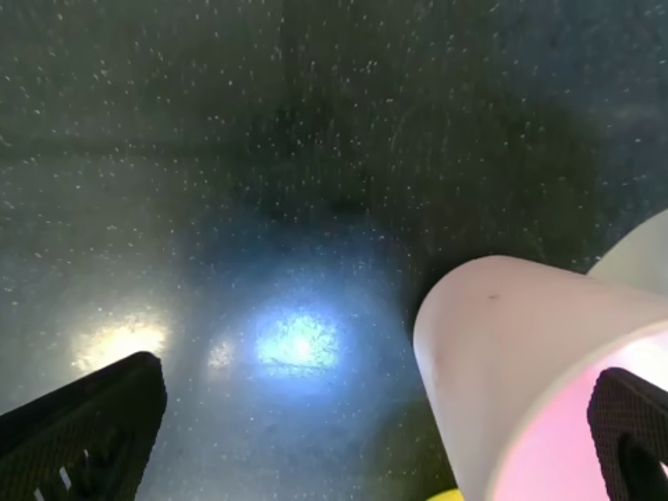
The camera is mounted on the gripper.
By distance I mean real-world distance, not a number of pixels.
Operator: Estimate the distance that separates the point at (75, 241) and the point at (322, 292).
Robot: approx 7.5 cm
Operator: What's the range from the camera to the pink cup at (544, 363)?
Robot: It's roughly 8.5 cm from the lens.
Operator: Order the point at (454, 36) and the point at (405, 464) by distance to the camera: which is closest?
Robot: The point at (454, 36).
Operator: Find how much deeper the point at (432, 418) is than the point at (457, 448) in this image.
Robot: The point at (432, 418) sits 7.1 cm further back.
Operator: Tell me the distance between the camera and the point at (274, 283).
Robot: It's 14.7 cm away.
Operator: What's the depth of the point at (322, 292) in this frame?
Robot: That's 15.1 cm.
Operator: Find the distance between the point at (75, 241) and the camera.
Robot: Estimated at 13.3 cm.
